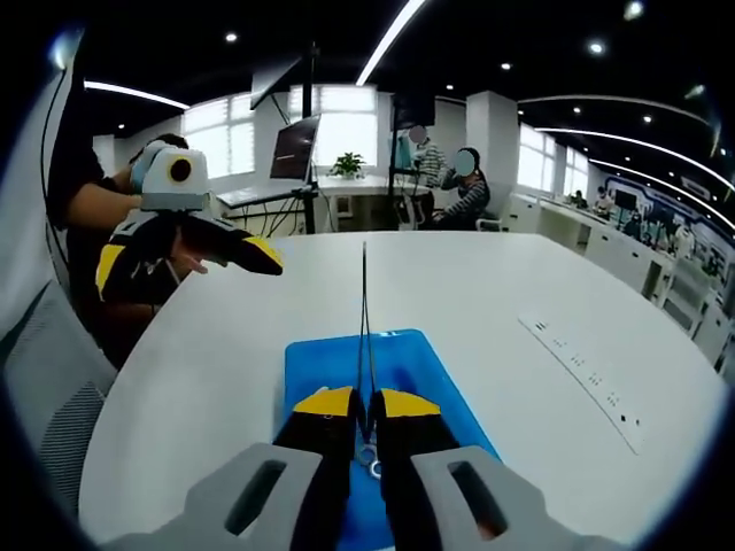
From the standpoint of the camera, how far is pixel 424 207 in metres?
2.276

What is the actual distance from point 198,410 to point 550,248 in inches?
38.67

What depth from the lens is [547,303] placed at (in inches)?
14.09

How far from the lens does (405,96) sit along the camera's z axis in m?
1.439

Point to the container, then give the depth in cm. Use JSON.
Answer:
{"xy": [409, 358], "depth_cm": 22.2}

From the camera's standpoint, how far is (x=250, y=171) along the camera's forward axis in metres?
3.662

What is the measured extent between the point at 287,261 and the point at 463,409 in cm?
43.6

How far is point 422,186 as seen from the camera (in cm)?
208.9

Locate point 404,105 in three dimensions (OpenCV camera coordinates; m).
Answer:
(0.271, -1.330, 1.482)

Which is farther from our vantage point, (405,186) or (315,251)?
(405,186)

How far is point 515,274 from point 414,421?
19.44 inches

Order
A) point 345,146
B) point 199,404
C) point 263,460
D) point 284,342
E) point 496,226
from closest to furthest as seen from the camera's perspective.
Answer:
point 263,460 → point 199,404 → point 284,342 → point 496,226 → point 345,146

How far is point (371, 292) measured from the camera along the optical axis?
1.269 feet

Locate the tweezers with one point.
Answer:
(364, 310)

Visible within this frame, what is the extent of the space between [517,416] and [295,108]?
460.0cm

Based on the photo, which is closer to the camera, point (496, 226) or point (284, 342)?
point (284, 342)

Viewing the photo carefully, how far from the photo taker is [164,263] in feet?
2.188

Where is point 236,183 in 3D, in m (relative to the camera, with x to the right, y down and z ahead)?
(-2.421, -1.761, 3.684)

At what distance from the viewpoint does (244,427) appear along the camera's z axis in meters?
0.164
